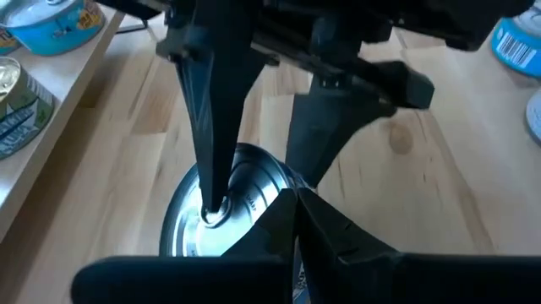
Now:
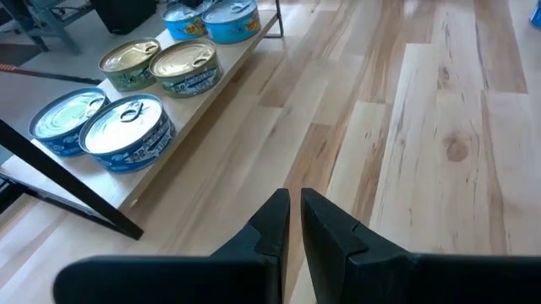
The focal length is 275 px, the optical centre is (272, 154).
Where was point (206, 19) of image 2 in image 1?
[9, 23]
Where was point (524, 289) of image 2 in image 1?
on the gripper
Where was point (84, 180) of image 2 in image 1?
out of view
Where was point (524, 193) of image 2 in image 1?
[490, 177]
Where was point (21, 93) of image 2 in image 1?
out of view
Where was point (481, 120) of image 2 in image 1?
hidden
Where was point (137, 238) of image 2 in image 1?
out of view
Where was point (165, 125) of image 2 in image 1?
out of view
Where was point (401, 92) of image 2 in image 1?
hidden
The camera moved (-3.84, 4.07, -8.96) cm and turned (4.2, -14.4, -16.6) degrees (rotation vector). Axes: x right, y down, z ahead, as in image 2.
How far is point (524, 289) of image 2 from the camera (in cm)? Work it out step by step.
In image 1: it moves with the camera, so can't triangulate
Depth ≈ 3.6 cm
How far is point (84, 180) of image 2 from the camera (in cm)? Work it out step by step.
In image 1: out of view, so can't triangulate
Depth ≈ 27.2 cm
